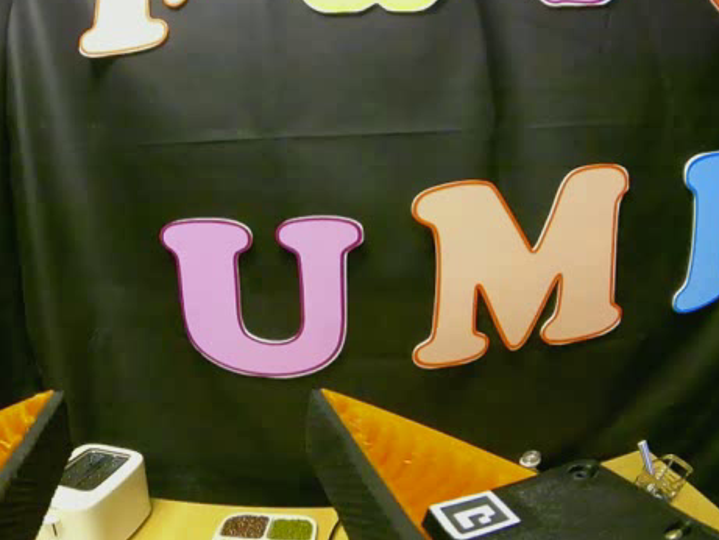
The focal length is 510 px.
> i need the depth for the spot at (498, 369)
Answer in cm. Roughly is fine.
Roughly 76 centimeters from the viewpoint.
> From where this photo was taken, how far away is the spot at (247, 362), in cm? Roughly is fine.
Somewhere near 74 centimeters.
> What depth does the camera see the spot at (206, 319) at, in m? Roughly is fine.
Looks like 0.74 meters.
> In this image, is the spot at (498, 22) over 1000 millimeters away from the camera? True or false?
False
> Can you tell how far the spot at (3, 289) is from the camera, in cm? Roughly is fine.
Around 71 centimeters.
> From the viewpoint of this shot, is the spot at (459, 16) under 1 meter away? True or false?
True
